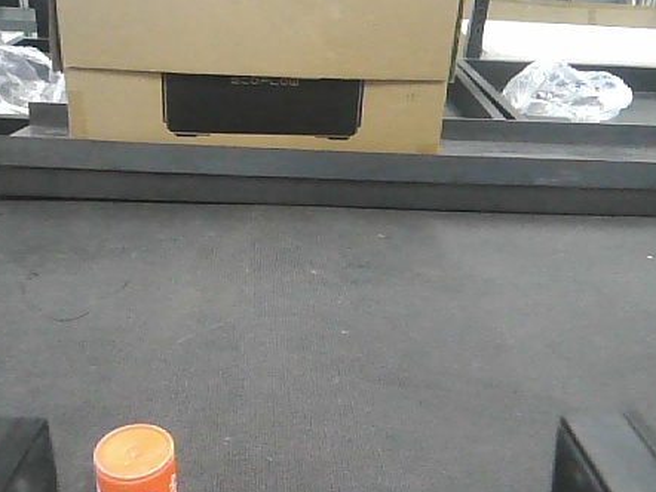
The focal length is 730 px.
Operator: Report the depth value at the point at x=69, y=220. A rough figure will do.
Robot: Approximately 85 centimetres.
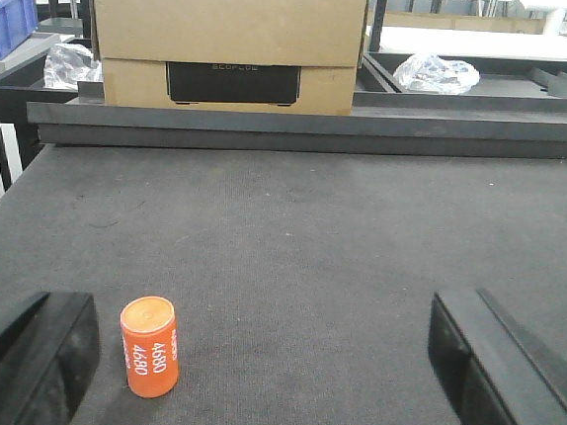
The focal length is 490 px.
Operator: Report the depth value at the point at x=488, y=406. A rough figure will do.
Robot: Approximately 8 centimetres.
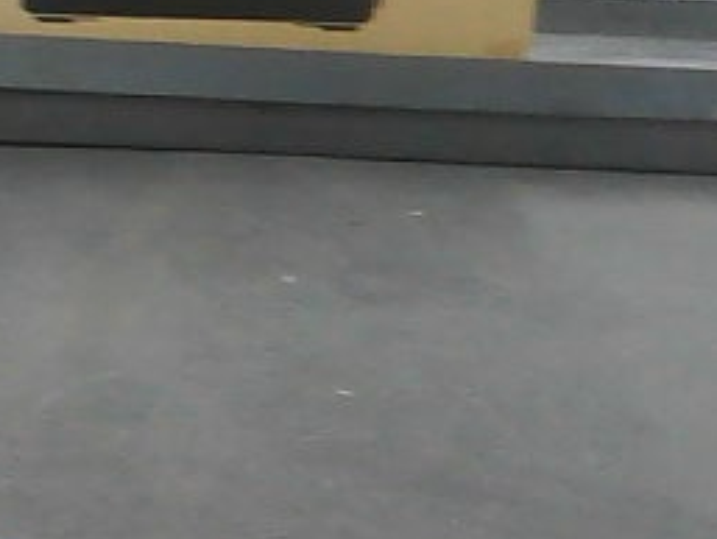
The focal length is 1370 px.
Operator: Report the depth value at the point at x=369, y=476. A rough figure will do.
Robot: Approximately 63 centimetres.
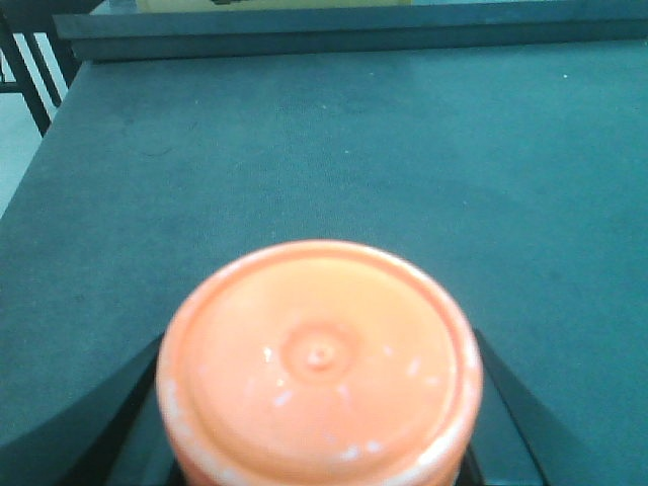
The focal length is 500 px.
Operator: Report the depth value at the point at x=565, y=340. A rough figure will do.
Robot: Approximately 46 centimetres.
